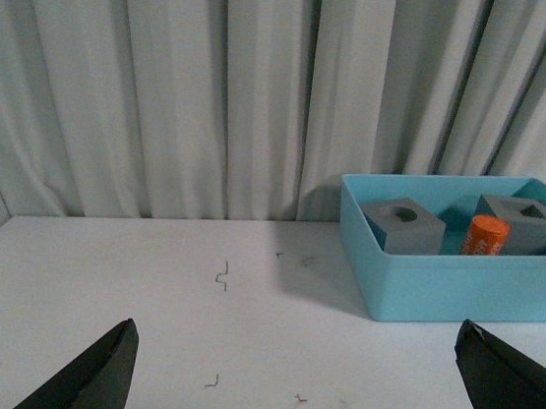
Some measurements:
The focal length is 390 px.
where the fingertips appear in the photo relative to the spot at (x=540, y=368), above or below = above
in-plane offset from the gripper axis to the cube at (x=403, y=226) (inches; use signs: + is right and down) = (7.3, 6.5)
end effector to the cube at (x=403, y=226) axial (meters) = 0.367
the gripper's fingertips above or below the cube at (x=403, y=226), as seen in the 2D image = below
